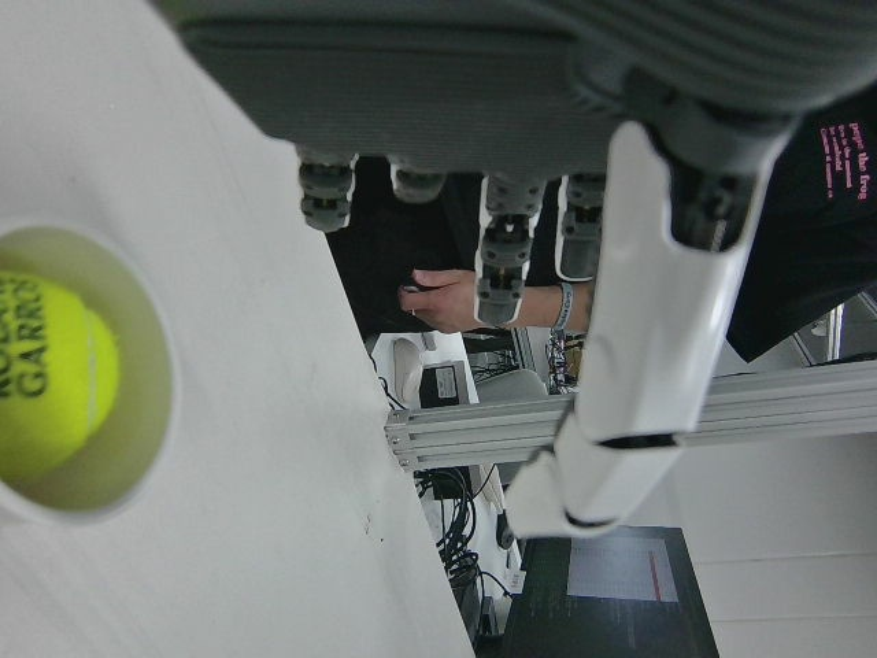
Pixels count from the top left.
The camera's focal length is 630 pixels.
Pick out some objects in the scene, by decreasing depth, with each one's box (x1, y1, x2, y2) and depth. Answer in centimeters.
1. black computer monitor: [503, 526, 718, 658]; 108.8 cm
2. white cup: [0, 218, 180, 524]; 22.0 cm
3. yellow tennis ball: [0, 271, 119, 484]; 20.2 cm

